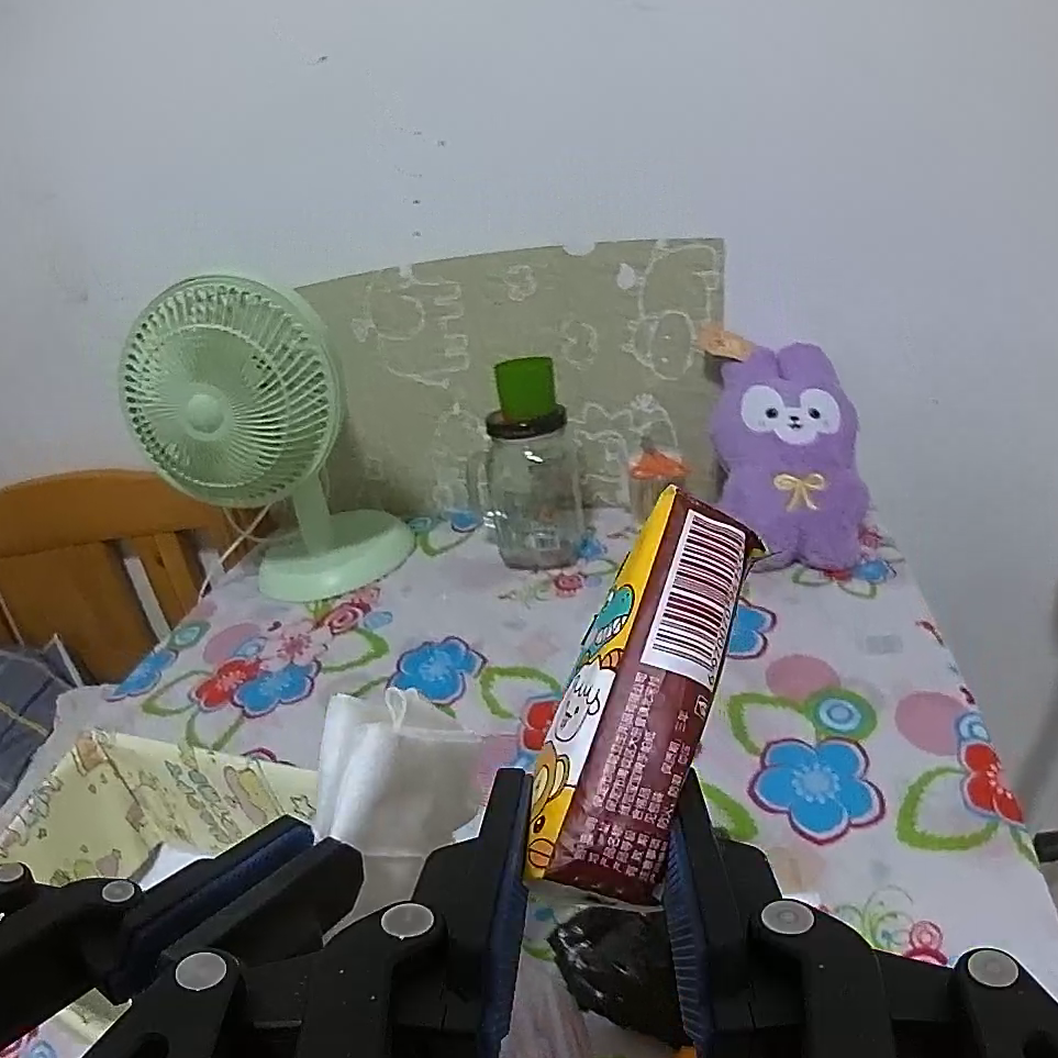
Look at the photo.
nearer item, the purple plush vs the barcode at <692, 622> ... The barcode.
